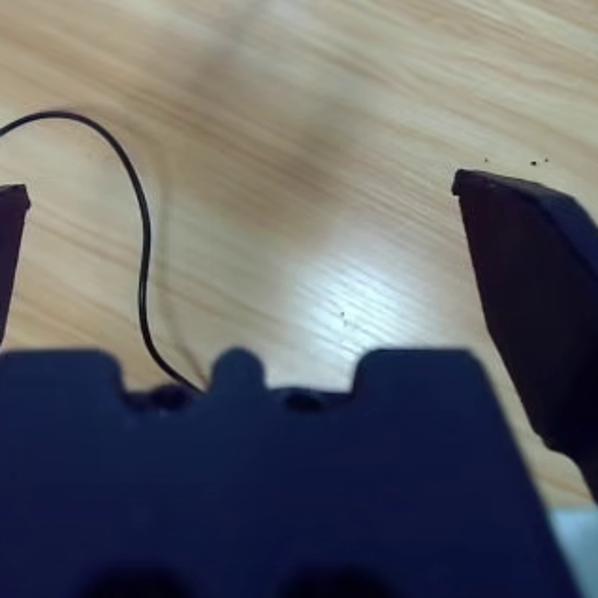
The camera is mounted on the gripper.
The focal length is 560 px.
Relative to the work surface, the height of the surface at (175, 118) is zero centimetres.
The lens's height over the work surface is thirty centimetres.
